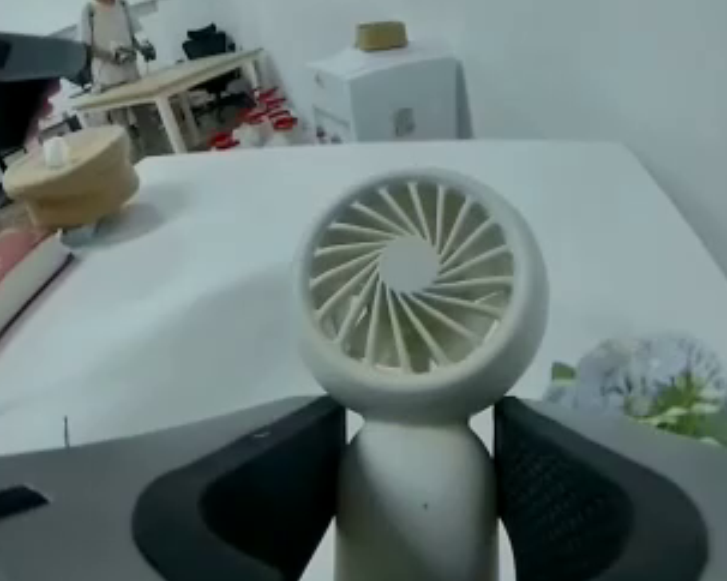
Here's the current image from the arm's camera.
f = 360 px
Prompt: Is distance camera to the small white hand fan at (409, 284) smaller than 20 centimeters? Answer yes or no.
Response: Yes.

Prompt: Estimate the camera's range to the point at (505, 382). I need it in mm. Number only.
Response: 95

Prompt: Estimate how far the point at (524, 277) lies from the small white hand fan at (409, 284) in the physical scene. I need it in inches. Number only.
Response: 1.2

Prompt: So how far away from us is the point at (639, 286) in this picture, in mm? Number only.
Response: 256

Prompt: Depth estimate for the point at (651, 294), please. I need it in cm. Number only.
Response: 24.8

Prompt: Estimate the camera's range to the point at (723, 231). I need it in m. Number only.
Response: 0.366

